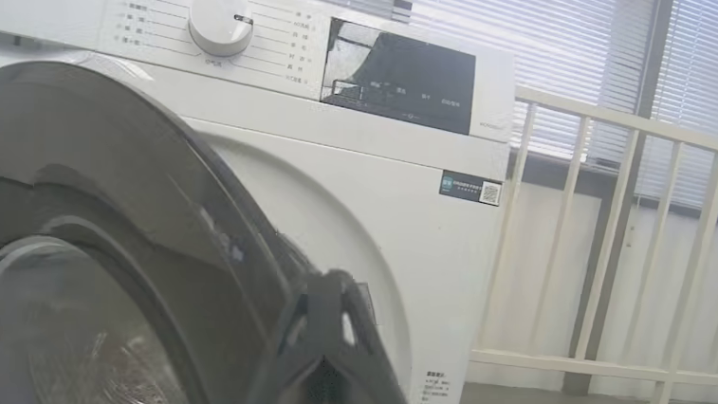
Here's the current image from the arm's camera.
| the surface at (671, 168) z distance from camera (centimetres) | 133.5 |
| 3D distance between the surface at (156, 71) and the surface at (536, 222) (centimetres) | 116.8 |
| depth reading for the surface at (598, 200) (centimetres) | 133.7 |
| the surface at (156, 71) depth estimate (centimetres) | 38.2 |
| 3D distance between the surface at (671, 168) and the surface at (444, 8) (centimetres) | 78.3 |
